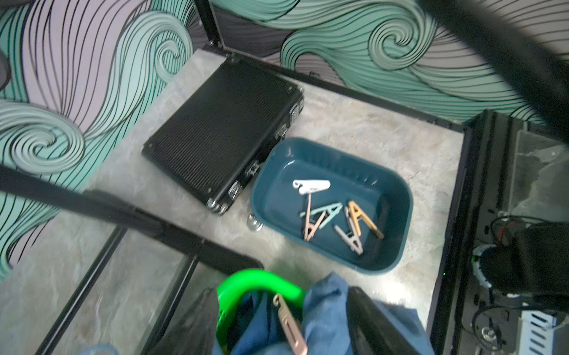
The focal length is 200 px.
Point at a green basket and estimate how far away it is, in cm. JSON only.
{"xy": [253, 279], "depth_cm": 25.8}
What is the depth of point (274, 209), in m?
0.381
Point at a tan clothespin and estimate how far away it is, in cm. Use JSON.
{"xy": [356, 213], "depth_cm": 35.6}
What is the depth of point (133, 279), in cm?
36.4
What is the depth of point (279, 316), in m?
0.234
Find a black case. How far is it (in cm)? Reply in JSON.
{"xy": [212, 143], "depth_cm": 38.0}
